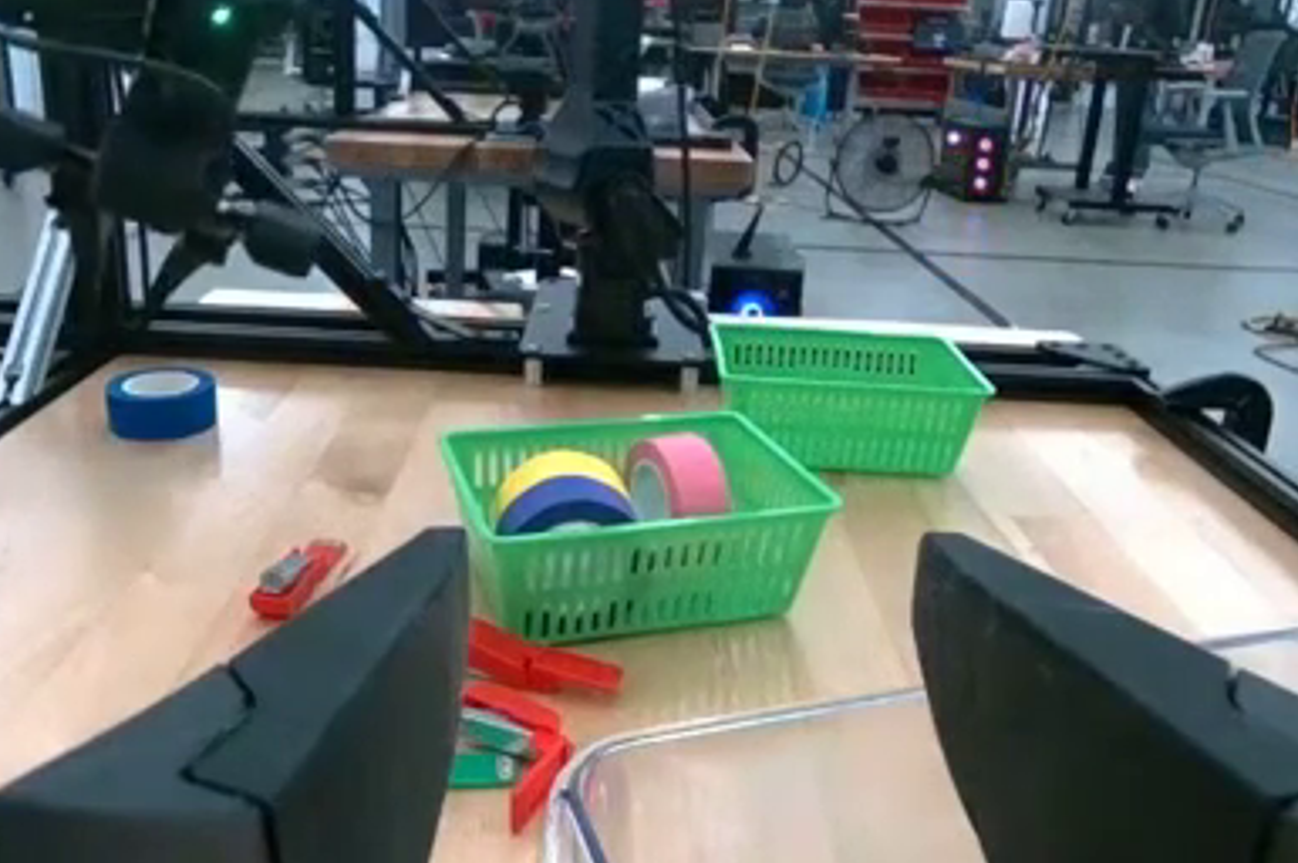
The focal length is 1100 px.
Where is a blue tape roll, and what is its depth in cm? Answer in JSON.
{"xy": [160, 399], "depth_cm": 62.1}
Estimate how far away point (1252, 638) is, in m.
0.469
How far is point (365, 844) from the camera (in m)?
0.074
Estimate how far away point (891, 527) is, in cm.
56.0
